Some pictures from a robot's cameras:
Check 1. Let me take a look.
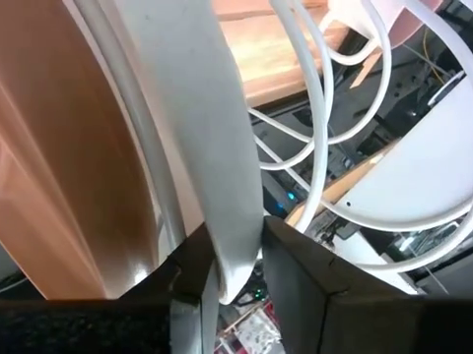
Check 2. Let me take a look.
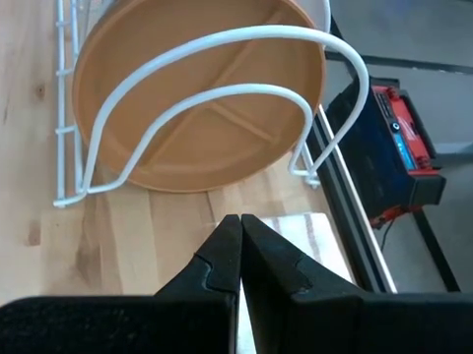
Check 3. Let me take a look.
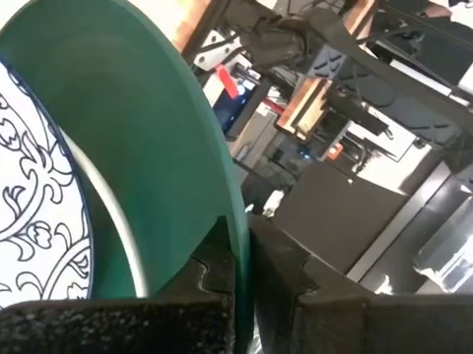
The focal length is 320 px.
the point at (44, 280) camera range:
14.9 cm.
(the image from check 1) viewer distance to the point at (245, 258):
9.2 cm.
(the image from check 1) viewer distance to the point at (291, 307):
7.8 cm.
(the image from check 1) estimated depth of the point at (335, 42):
44.5 cm.
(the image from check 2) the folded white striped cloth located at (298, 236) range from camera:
29.8 cm.
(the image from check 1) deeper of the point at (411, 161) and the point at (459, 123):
The point at (411, 161).
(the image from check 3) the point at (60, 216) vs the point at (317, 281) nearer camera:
The point at (317, 281).
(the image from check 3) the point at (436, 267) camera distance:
350.1 cm.
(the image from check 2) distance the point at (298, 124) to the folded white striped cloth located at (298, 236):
10.2 cm.
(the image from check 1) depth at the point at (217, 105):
7.7 cm.
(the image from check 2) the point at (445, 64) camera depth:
220.0 cm.
